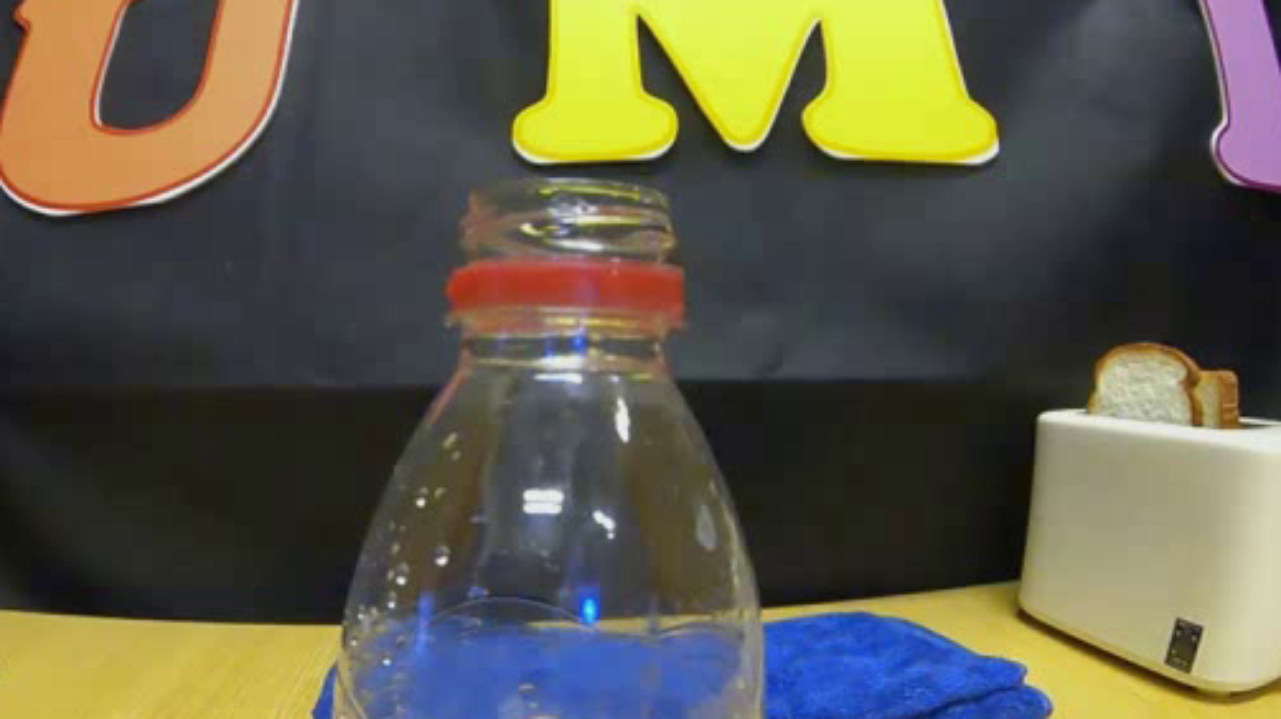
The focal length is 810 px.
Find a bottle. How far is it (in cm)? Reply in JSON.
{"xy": [552, 605], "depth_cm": 9.3}
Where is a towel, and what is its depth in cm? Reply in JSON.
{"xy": [880, 694], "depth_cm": 32.3}
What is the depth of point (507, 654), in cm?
9.2
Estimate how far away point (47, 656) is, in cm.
42.6
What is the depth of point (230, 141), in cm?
50.0
